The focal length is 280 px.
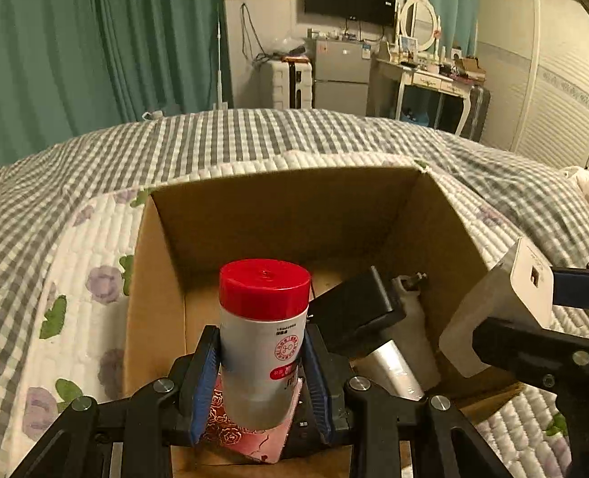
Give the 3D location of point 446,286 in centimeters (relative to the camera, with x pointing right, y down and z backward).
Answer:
(12.4, 3.5, -19.8)

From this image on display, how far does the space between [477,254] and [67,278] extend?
364 mm

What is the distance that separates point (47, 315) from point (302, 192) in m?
0.256

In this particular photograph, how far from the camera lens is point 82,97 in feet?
3.801

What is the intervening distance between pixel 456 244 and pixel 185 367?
0.197 m

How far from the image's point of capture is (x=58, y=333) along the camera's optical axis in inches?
6.65

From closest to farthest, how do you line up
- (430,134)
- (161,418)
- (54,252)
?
1. (161,418)
2. (54,252)
3. (430,134)

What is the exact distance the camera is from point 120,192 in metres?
0.327

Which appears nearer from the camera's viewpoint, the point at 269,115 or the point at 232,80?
the point at 269,115

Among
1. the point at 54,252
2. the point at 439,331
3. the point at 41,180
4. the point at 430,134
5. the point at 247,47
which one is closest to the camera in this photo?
the point at 439,331

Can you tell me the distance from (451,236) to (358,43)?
191.8cm

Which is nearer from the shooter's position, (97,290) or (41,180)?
(97,290)

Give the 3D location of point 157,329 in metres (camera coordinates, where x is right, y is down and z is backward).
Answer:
(-0.083, 0.055, -0.148)

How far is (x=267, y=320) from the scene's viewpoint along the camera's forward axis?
0.092 m

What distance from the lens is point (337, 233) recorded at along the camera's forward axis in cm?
25.7

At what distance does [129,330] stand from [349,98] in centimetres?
205.0

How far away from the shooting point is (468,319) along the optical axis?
0.296 feet

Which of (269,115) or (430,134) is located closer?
(269,115)

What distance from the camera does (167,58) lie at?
1.638 metres

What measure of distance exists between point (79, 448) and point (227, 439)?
0.147 m

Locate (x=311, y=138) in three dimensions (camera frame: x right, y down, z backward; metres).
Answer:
(0.030, -0.163, -0.430)

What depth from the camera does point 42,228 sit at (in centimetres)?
21.2

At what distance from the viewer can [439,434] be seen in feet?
0.173
